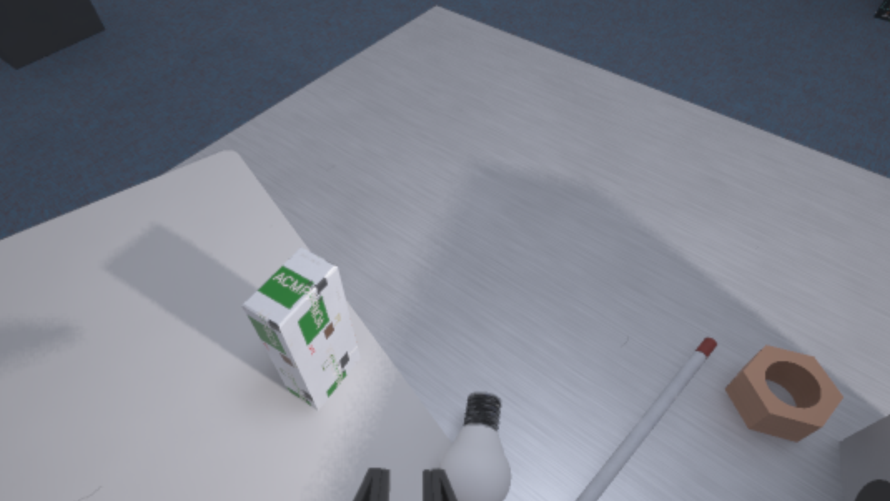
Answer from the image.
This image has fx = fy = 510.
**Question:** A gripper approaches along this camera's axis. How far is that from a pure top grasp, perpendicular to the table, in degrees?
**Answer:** 41

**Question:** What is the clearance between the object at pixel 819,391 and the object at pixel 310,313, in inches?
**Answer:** 7.6

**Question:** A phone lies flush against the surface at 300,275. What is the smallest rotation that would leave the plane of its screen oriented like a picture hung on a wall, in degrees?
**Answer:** 90

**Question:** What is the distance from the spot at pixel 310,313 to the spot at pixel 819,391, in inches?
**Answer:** 9.5

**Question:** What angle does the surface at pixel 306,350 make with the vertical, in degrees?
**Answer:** 0

